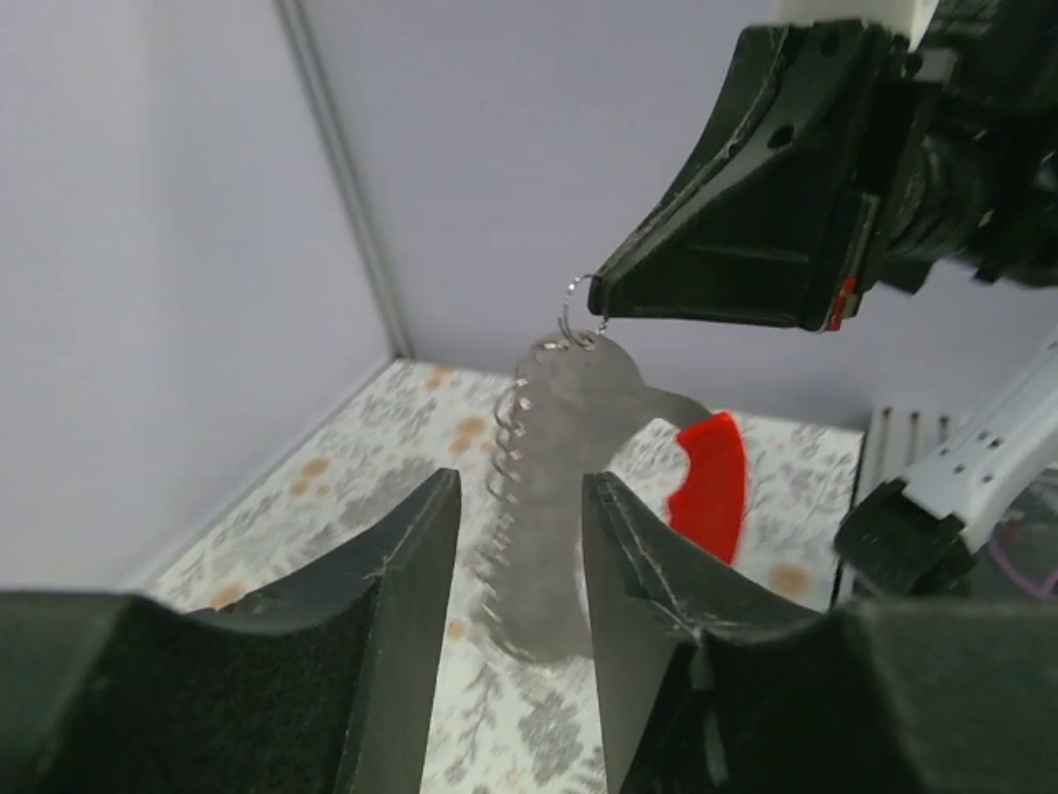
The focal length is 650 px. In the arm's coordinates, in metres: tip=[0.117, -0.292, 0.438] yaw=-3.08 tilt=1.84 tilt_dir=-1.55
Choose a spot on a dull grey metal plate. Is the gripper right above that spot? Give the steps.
Dull grey metal plate: at (556, 497)
Going straight down, the gripper lands: below the picture
Error right in the picture ≈ 0.004 m
Error up in the picture ≈ 0.054 m
Picture right, in the arm's axes = (cos(yaw), sin(yaw)) = (cos(-3.08), sin(-3.08)) = (-0.998, -0.062)
Picture up, in the arm's axes = (-sin(yaw), cos(yaw)) = (0.062, -0.998)
Move = error right · picture right + error up · picture up = 0.004 · (-0.998, -0.062) + 0.054 · (0.062, -0.998) = (-0.001, -0.054) m
New position = tip + move = (0.117, -0.292) + (-0.001, -0.054) = (0.116, -0.346) m
Length of the move = √((-0.001)² + (-0.054)²) = 0.054 m
Lined up (within 0.02 m)? 0.054 ≥ 0.02, so no
